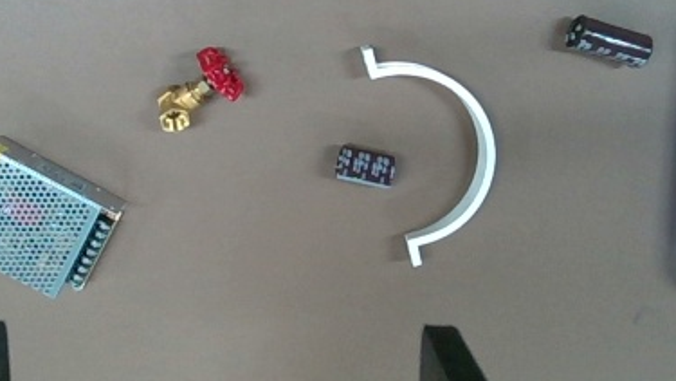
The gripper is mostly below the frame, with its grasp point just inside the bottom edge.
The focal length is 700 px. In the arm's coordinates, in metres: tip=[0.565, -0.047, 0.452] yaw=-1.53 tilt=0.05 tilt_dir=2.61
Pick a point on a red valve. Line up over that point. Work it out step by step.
Red valve: pixel (219, 69)
Where the gripper would land: (261, 102)
Gap right in the image ≈ -0.034 m
Gap up in the image ≈ 0.033 m
Image right, in the arm's axes = (cos(yaw), sin(yaw)) = (cos(-1.53), sin(-1.53)) = (0.041, -0.999)
Image up, in the arm's axes = (-sin(yaw), cos(yaw)) = (0.999, 0.041)
Move = gap right · image right + gap up · image up = -0.034 · (0.041, -0.999) + 0.033 · (0.999, 0.041) = (0.032, 0.035) m
Target = tip + move = (0.565, -0.047) + (0.032, 0.035) = (0.597, -0.012) m
Length of the move = √(0.032² + 0.035²) = 0.047 m
Already lined up (within 0.02 m)? 0.047 ≥ 0.02, so no
